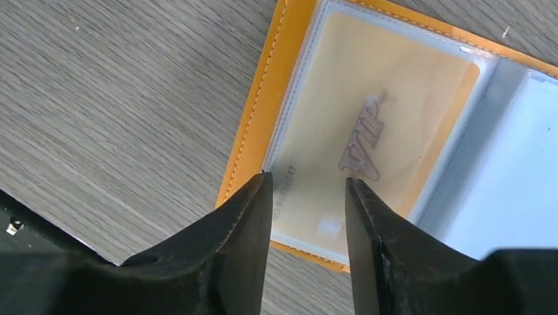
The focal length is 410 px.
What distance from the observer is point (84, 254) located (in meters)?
0.191

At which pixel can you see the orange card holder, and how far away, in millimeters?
[274,36], 142 millimeters

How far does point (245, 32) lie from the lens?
5.70 inches

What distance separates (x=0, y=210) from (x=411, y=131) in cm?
17.4

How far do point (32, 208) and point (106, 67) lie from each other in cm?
7.4

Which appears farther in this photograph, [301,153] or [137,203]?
[137,203]

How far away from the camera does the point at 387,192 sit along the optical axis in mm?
151

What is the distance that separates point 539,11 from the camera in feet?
0.420

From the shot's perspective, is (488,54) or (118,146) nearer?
(488,54)

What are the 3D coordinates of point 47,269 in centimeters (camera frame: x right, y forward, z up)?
(-1.9, 3.5, -0.9)

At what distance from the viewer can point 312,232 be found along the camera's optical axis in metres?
0.163

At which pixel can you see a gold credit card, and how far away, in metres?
(365, 130), 0.143 metres

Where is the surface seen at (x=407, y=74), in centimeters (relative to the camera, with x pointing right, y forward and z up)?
(4.3, 13.4, 2.8)

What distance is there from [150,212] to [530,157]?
0.148 m

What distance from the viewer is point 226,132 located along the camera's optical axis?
159 mm

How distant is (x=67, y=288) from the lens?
0.114 feet

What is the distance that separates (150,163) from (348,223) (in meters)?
0.083

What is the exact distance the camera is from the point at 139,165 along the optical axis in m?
0.170

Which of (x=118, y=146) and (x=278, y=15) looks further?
(x=118, y=146)
